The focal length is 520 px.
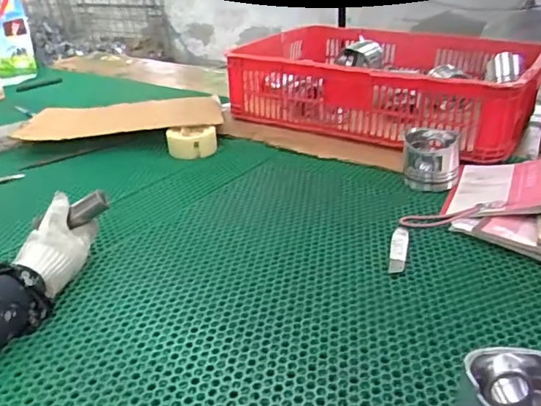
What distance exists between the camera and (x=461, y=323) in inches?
22.39

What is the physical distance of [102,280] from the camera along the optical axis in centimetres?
66.2

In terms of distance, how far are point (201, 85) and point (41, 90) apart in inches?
19.83

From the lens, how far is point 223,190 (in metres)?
0.869

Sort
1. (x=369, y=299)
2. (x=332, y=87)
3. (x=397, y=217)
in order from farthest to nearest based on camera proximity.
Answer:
(x=332, y=87)
(x=397, y=217)
(x=369, y=299)

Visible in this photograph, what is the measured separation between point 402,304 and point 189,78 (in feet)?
3.674

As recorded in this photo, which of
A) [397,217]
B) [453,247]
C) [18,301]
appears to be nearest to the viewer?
[18,301]

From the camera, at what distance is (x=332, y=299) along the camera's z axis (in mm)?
614

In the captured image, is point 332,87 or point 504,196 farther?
point 332,87

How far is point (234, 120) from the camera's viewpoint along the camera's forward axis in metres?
1.156

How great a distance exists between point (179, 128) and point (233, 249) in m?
0.402

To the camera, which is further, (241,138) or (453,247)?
(241,138)

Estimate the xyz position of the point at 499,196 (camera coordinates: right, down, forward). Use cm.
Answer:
(33.4, -1.0, 76.4)

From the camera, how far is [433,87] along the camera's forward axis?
0.917 meters

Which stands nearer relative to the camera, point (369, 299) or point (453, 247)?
point (369, 299)

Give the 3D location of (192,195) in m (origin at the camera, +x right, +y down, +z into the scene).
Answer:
(-0.129, -0.013, 0.854)

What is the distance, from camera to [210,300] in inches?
24.36

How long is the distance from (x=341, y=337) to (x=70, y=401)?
278 millimetres

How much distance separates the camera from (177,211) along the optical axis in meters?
0.808

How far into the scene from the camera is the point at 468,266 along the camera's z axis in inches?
25.96

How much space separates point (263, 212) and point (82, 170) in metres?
0.379

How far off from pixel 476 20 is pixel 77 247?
1971 mm

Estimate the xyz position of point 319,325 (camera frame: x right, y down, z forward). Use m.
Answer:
(0.054, 0.136, 0.576)
